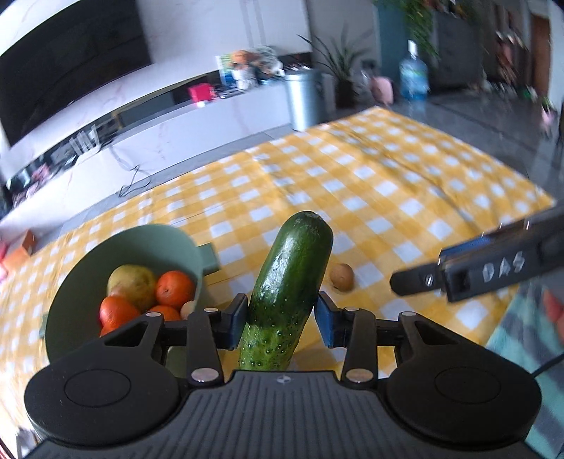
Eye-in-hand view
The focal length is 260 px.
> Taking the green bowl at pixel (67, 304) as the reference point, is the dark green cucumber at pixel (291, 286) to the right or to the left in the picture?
Right
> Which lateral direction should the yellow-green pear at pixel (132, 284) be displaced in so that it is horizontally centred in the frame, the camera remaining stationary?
Right
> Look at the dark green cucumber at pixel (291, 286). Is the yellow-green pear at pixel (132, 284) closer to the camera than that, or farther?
Farther
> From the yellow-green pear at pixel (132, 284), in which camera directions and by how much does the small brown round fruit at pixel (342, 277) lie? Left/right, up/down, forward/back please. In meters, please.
0.220 metres right, 0.010 metres up and 0.017 metres forward
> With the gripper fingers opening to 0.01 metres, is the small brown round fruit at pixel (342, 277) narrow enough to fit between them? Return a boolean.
False
